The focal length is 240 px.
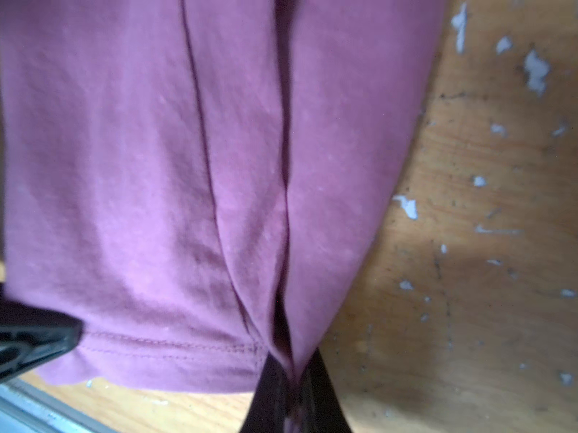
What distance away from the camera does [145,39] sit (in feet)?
0.241

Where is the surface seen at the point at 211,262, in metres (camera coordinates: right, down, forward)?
(-0.028, 0.015, 0.085)

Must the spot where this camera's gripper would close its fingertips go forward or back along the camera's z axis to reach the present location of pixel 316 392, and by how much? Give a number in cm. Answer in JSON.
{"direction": "back", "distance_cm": 2.7}

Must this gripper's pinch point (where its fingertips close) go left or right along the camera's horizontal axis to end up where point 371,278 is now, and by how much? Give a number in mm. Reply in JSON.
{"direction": "right", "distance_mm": 32}

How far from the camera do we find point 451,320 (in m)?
0.088

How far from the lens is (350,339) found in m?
0.096

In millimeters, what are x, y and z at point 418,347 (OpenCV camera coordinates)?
(48, 45, 92)

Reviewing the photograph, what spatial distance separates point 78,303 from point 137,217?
0.043m

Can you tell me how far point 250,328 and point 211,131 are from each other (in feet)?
0.219

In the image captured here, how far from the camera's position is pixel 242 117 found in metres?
0.074

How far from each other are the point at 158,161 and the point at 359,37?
0.232 feet

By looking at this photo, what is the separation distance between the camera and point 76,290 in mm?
91

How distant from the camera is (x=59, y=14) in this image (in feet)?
0.258

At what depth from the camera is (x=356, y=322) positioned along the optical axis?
95 mm

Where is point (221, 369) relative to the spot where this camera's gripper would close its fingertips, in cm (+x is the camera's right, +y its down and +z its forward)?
(-2.5, 0.7, 0.1)

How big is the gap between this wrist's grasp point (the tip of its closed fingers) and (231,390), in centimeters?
2.8

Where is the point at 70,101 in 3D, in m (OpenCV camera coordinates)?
(-0.077, -0.038, 0.083)

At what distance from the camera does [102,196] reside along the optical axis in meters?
0.085

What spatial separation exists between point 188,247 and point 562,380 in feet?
0.439

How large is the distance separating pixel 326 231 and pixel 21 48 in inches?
4.78

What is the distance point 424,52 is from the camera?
2.87 inches
